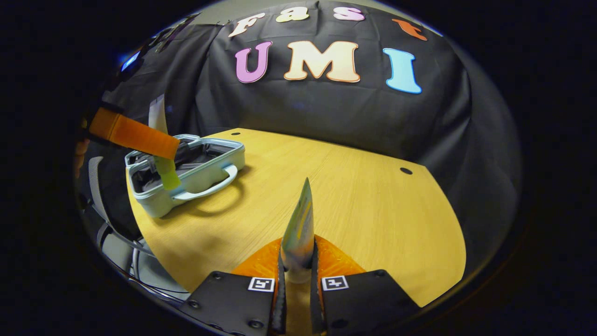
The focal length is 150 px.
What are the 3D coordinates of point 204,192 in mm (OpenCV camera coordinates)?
(-187, 46, 251)

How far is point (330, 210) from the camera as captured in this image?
0.303m

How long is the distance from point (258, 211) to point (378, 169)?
445 millimetres

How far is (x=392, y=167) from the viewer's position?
524mm

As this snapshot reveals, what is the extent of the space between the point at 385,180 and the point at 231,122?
0.975 metres

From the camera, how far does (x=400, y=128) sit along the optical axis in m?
0.558

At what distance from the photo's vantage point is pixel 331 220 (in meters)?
0.275

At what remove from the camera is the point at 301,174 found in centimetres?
43.2

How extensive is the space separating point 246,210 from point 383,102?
2.368 feet

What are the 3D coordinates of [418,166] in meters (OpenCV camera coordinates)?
(0.595, -0.031, 0.564)

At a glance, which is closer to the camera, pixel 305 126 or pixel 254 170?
pixel 254 170

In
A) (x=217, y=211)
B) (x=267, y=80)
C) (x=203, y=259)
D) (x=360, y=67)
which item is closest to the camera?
(x=203, y=259)

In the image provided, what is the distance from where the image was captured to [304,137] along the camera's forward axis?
2.556 feet

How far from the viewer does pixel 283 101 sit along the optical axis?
2.319ft

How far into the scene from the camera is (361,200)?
33.3 cm

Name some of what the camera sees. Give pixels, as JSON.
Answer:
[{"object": "tube", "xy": [298, 231]}]

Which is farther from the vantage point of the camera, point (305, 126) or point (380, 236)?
point (305, 126)

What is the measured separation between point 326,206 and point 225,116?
3.149 ft
